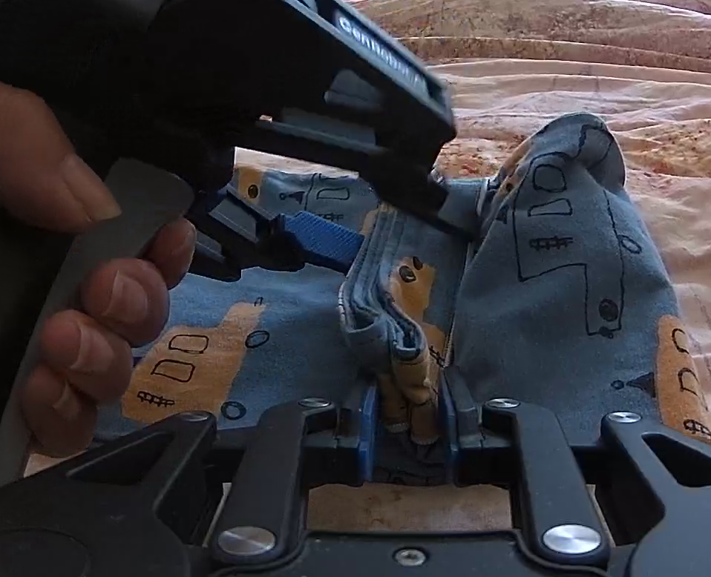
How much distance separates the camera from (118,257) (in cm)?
12.0

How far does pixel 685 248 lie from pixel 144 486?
0.224 metres

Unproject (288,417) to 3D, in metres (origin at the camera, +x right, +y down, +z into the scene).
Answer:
(-0.011, 0.022, 0.091)

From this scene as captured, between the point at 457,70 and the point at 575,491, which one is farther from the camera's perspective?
the point at 457,70

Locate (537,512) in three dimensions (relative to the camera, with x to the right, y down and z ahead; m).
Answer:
(0.022, 0.028, 0.062)

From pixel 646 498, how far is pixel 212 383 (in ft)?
0.494

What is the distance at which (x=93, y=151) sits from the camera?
11.7 centimetres

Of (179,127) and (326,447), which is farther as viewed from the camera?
(179,127)

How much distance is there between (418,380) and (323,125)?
0.071 m

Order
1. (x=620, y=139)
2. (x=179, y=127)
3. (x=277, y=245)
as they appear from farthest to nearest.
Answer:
(x=620, y=139)
(x=277, y=245)
(x=179, y=127)

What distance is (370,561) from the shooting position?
0.056 meters

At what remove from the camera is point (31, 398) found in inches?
3.83

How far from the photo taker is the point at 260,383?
177 millimetres

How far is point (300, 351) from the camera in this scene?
0.191m

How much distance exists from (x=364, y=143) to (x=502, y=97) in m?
0.305

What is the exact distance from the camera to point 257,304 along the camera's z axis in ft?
0.733

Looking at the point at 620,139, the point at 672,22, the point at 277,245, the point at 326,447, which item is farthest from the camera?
the point at 672,22

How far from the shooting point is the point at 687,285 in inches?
7.65

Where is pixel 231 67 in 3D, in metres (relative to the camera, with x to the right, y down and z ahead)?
(-0.029, -0.050, 0.118)

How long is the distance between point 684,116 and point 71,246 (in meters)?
0.378

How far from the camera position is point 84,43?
0.330 feet

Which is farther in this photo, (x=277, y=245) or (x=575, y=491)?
(x=277, y=245)

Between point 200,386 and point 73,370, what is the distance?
0.087 metres
